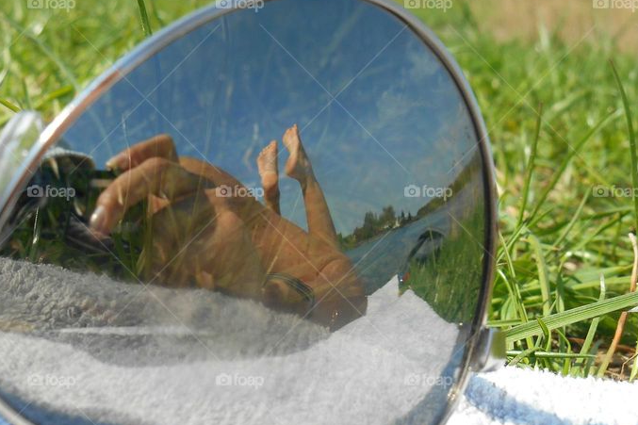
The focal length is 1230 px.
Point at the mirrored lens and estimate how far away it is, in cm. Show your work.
Pixel: (246, 253)
Edge pixels: (35, 423), (457, 88)
Apparent span = √((457 - 35)² + (423 - 88)²) = 539 px
True span ≈ 5.8 cm
Distance = focal length · true span / apparent span = 1230 · 5.8 / 539 = 13.2 cm
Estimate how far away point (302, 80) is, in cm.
13.6
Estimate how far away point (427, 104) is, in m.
0.14
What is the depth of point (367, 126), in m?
0.14
